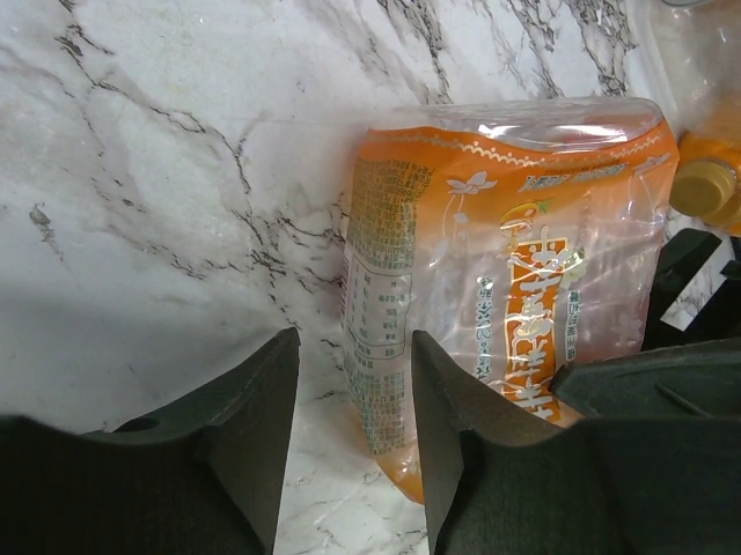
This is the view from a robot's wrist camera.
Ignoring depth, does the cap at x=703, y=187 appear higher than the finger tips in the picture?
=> Yes.
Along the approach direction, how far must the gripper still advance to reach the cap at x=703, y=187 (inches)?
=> 7.4 inches ahead.
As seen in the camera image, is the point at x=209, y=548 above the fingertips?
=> No.
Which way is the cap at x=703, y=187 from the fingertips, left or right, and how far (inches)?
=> About 9.9 inches right.
